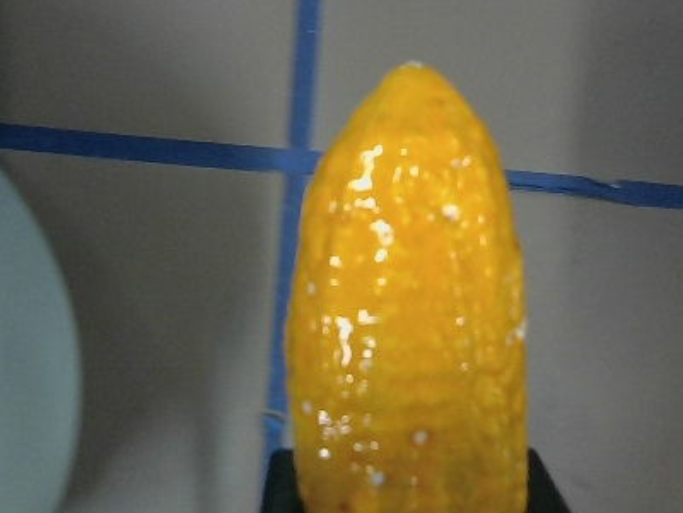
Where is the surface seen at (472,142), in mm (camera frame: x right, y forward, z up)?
(22, 132, 19)

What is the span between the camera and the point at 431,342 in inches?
5.00

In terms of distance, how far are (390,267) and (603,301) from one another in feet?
0.73

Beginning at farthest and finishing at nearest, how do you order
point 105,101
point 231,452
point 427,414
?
point 231,452 → point 105,101 → point 427,414

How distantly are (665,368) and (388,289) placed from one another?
0.24 meters

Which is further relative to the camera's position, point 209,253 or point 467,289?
point 209,253

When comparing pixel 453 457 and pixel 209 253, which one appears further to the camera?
pixel 209 253

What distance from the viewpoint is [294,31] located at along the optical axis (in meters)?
0.31

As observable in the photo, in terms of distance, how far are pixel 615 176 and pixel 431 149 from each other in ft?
0.70

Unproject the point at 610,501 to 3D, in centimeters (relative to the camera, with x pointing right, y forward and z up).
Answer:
(11.4, 33.9, -10.3)

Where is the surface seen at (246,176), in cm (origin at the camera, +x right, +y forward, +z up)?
(-3.8, 31.6, 3.2)

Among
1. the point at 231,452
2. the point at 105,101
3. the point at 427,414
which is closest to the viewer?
the point at 427,414

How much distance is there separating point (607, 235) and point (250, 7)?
171mm

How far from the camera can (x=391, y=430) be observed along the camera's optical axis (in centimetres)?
12.7

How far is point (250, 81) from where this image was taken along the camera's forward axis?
12.19 inches

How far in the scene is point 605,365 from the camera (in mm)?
330

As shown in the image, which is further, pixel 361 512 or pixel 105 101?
pixel 105 101

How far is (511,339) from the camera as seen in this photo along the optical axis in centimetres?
13.3

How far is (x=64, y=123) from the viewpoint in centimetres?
31.1

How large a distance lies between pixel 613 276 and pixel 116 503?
226 millimetres

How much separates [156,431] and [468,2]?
0.706 ft

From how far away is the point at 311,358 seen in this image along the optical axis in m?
0.13

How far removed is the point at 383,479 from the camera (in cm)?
12.8
